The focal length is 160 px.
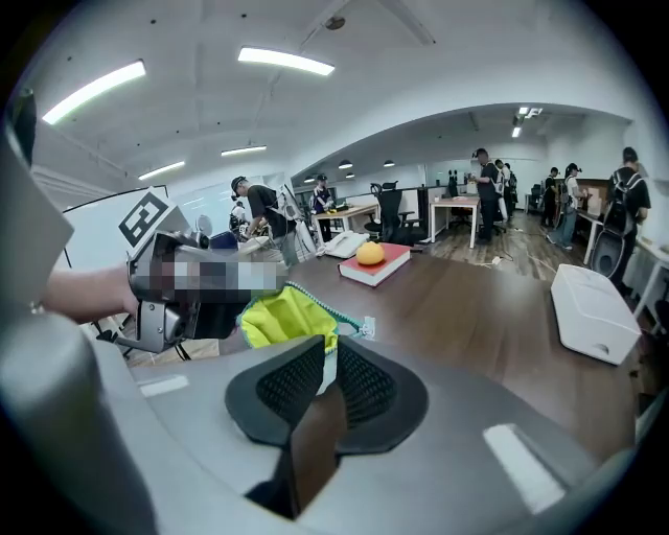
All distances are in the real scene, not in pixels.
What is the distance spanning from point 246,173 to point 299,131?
2047mm

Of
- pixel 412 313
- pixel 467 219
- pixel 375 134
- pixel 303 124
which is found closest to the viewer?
pixel 412 313

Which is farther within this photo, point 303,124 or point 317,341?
point 303,124

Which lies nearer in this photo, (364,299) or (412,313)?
(412,313)

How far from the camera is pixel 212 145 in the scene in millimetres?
3114

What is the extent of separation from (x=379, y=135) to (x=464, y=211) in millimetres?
2486

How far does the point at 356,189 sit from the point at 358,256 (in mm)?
5716

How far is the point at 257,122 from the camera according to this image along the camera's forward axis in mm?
3002

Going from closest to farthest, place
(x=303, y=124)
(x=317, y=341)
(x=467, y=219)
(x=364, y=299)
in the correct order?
(x=317, y=341) < (x=364, y=299) < (x=467, y=219) < (x=303, y=124)

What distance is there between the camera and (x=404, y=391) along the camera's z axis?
0.160 ft

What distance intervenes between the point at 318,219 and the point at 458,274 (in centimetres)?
305.2

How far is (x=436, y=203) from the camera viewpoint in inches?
91.86

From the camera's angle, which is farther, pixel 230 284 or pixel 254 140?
pixel 254 140

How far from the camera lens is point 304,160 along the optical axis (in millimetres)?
4233

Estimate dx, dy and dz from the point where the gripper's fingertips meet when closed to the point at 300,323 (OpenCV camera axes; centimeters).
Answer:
(-3.0, 1.5, 5.7)

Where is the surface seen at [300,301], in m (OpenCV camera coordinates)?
(-0.038, 0.044, 0.168)

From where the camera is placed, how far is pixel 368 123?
7.960ft

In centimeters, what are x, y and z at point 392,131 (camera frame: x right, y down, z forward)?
(108.6, -244.9, 235.1)

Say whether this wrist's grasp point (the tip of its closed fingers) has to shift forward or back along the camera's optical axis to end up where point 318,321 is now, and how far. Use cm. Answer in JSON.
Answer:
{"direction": "forward", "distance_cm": 6.2}

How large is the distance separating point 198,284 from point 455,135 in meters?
6.23

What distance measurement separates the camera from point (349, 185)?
5.57 metres

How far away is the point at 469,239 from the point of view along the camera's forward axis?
2.42m

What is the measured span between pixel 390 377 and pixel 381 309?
14.15 inches

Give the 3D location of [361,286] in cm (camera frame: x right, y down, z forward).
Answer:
(8.9, 8.6, 51.8)

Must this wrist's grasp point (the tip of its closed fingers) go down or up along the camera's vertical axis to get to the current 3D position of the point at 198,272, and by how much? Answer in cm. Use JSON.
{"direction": "up", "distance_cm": 4.3}

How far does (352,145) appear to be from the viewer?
3.07m

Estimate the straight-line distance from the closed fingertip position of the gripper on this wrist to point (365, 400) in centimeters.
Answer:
5.0
